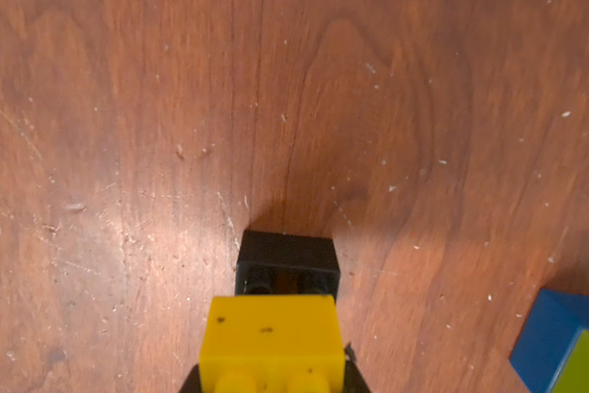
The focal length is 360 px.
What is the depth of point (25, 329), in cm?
14.1
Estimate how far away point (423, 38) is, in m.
0.105
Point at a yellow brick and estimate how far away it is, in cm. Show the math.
Position in the image: (271, 358)
Edge pixels: (201, 382), (342, 382)
Size in the image = 342 - 201 = 141 px
Physical size ~ 3.2 cm
Depth = focal length * physical size / size in the image = 360 * 3.2 / 141 = 8.2 cm
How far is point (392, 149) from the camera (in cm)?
11.5
